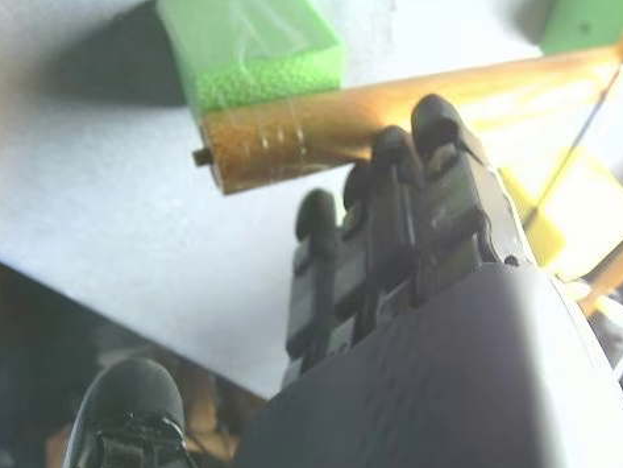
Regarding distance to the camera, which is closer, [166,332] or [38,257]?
[38,257]

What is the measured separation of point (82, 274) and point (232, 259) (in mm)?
88

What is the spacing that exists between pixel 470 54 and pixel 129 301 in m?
0.256

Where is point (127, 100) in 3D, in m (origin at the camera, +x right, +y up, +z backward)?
(-0.077, 0.055, -0.193)

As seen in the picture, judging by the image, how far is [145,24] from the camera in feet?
0.569

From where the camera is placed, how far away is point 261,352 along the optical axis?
0.412 meters

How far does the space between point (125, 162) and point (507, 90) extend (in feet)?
0.552

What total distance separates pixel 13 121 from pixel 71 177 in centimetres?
3.4

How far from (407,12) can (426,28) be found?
0.015m

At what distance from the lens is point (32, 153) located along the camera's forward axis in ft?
0.642

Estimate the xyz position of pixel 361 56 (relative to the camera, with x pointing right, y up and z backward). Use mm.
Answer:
(24, 84, -212)

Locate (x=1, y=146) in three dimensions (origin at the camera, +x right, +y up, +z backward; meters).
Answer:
(-0.127, 0.035, -0.189)

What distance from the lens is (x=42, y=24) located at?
0.533ft

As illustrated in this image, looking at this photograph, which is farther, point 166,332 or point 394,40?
point 166,332

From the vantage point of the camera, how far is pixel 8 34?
0.161m

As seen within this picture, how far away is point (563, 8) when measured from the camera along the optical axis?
0.225m

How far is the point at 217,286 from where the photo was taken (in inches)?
12.46

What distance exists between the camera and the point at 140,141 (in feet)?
0.688

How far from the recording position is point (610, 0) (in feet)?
0.646

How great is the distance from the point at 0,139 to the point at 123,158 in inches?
1.82
